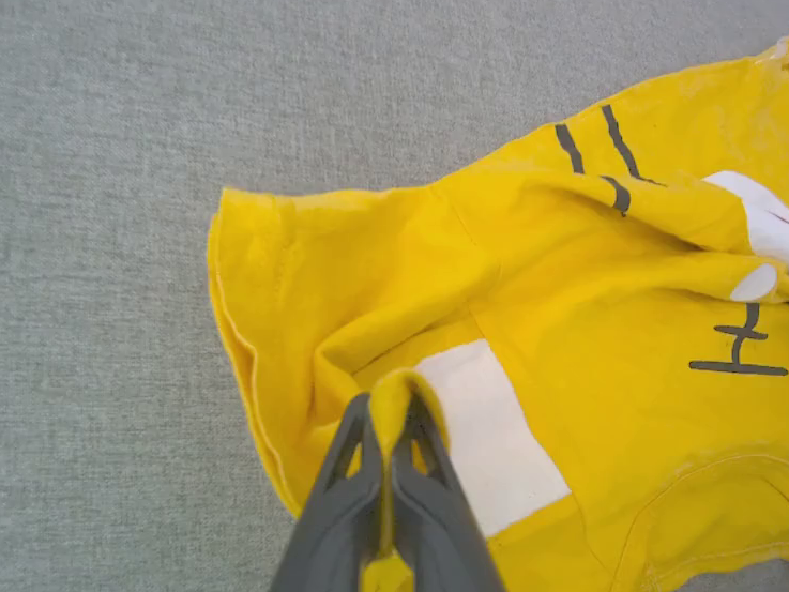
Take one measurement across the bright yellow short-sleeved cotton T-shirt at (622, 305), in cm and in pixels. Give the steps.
Real size: about 19.6 cm
Opposite edges: (571, 117), (697, 575)
Size in pixels = sqrt((697 - 571)^2 + (575 - 117)^2) = 475 px
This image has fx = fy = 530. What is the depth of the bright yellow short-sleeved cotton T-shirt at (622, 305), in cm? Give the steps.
Distance from the camera = focal length * real size / size in pixels = 530 * 19.6 / 475 = 21.9 cm
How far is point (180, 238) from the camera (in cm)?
15.4
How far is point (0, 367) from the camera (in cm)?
13.4
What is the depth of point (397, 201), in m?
0.17
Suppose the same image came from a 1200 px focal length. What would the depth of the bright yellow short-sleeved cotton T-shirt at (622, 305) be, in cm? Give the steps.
Distance from the camera = focal length * real size / size in pixels = 1200 * 19.6 / 475 = 49.5 cm
